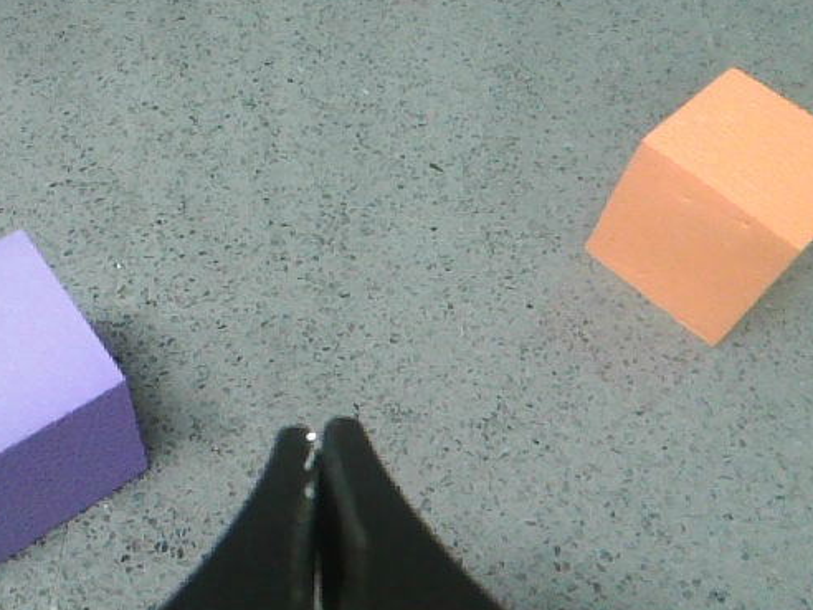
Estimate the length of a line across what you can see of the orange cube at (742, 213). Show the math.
Actual size ~ 5.9 cm
Edges: (645, 139), (797, 255)
Apparent size = sqrt((797 - 645)**2 + (255 - 139)**2) = 191 px
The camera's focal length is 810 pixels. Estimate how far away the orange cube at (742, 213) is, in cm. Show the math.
Depth = focal length * actual size / apparent size = 810 * 5.9 / 191 = 25.0 cm
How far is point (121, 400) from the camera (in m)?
0.218
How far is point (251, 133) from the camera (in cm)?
34.9
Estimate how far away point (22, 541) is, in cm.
23.8
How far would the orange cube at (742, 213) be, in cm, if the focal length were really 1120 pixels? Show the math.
Depth = focal length * actual size / apparent size = 1120 * 5.9 / 191 = 34.6 cm
